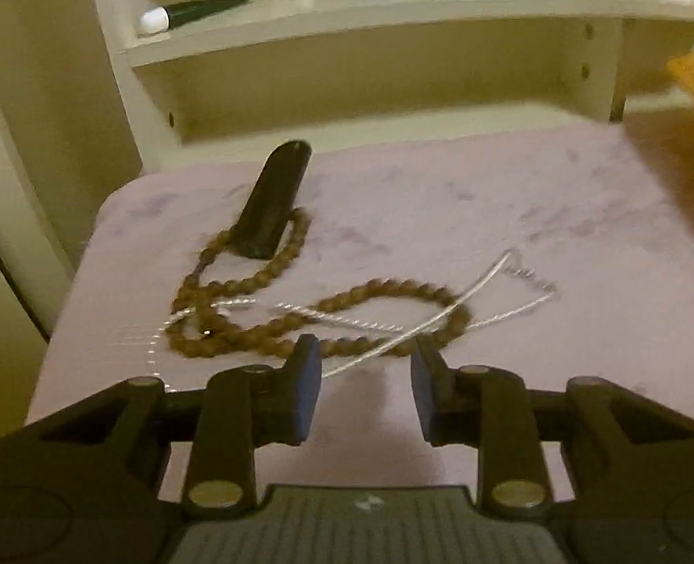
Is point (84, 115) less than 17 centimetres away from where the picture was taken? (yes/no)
no
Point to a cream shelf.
(437, 5)
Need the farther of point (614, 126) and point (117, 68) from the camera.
point (614, 126)
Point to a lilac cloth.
(589, 226)
